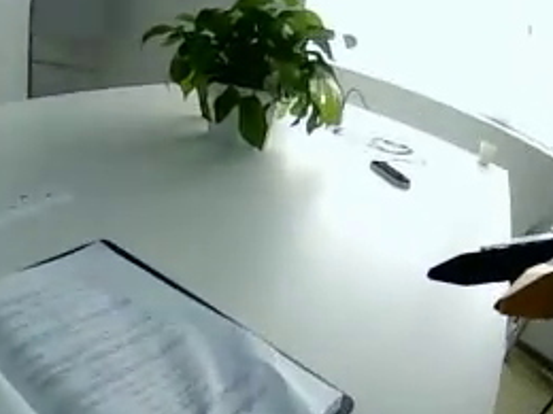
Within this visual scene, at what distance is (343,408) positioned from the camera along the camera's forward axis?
13.13 inches

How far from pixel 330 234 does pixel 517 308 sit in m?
0.414

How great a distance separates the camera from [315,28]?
853mm

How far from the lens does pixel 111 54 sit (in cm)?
297.3

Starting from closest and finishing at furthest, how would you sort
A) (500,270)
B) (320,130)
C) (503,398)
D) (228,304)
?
(500,270), (228,304), (320,130), (503,398)

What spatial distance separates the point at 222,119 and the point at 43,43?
10.308 ft

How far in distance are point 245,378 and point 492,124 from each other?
2.220m

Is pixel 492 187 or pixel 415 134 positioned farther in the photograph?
pixel 415 134

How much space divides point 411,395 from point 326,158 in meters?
0.698

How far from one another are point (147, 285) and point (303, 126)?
3.105ft

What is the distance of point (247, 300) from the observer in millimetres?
437

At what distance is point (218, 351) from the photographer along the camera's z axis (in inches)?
13.49

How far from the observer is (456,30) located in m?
2.130

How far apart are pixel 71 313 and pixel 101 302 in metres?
0.032

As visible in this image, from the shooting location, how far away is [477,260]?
315 millimetres

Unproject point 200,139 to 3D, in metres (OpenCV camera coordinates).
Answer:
(-0.151, -0.143, 0.924)

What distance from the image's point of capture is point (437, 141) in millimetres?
1762

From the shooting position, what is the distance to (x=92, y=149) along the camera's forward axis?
0.750 metres

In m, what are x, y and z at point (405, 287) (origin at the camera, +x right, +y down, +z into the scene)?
(0.166, 0.093, 0.549)

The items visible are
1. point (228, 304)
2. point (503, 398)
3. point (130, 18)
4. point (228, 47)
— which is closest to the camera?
point (228, 304)

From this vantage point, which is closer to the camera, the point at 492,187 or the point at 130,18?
the point at 492,187

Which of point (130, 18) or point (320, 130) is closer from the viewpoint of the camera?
point (320, 130)

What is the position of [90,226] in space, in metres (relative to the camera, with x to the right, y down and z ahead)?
(-0.219, 0.019, 0.499)
